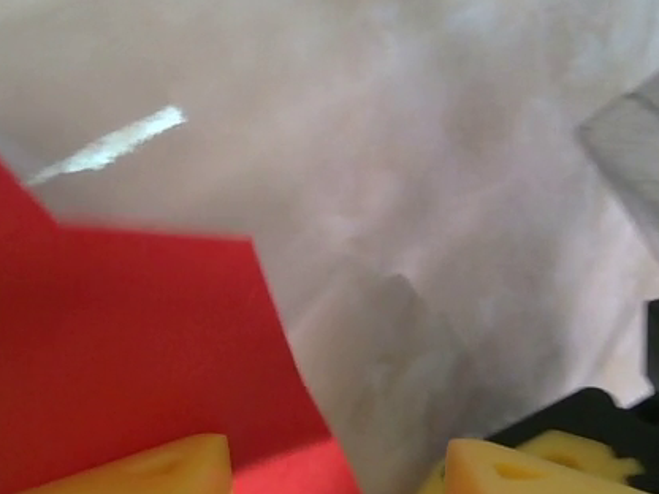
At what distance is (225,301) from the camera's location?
0.10 meters

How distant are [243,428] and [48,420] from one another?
0.03 meters

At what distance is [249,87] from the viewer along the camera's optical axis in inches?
4.28

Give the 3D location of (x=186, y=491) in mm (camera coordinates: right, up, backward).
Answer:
(-17, -28, -73)

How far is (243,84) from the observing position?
10.8cm

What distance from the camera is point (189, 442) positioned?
87 millimetres

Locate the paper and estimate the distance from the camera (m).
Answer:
(43, 345), 0.081 m

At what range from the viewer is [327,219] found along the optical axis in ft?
0.40

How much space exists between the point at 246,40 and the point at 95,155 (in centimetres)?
3.5

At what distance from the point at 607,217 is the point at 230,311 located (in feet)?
0.49

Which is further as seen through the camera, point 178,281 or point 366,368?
point 366,368

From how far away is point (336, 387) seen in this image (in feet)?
0.41

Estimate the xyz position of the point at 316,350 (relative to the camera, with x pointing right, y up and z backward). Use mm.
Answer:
(-3, -20, -121)

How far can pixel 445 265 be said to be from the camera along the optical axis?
0.482 feet

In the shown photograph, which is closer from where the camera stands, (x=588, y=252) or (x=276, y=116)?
(x=276, y=116)

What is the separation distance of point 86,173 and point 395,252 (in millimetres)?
68

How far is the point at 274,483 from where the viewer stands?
0.11 metres

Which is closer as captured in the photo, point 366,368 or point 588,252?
point 366,368
